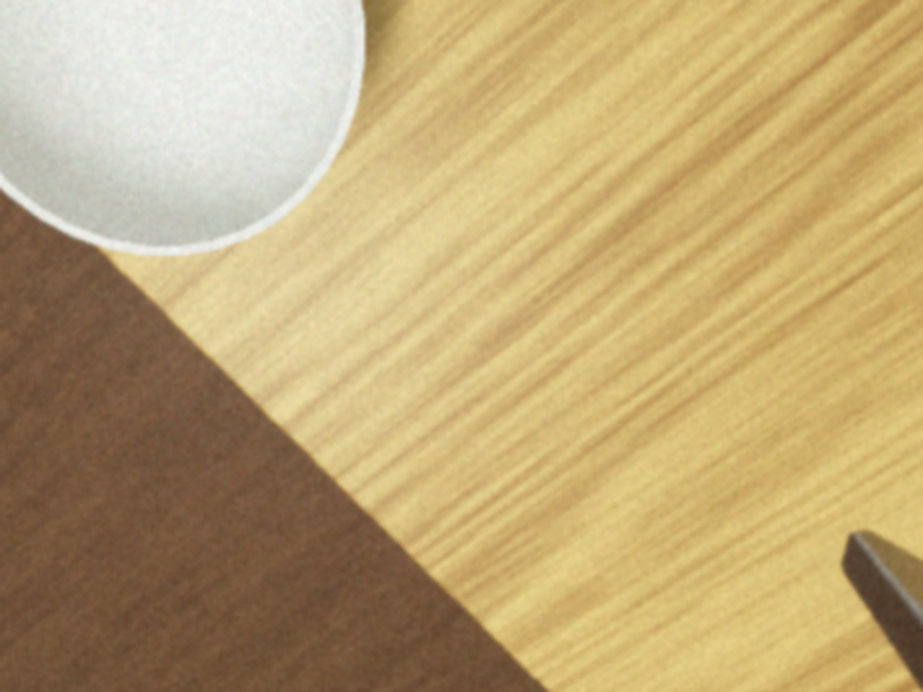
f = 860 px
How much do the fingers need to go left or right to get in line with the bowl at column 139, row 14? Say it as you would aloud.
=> Left eleven centimetres
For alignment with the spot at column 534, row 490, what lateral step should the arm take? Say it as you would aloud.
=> Right six centimetres
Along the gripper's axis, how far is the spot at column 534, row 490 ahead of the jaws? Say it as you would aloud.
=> Twenty-six centimetres
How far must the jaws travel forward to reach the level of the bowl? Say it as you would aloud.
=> Twenty-seven centimetres
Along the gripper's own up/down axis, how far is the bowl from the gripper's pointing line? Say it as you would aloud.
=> Up four centimetres
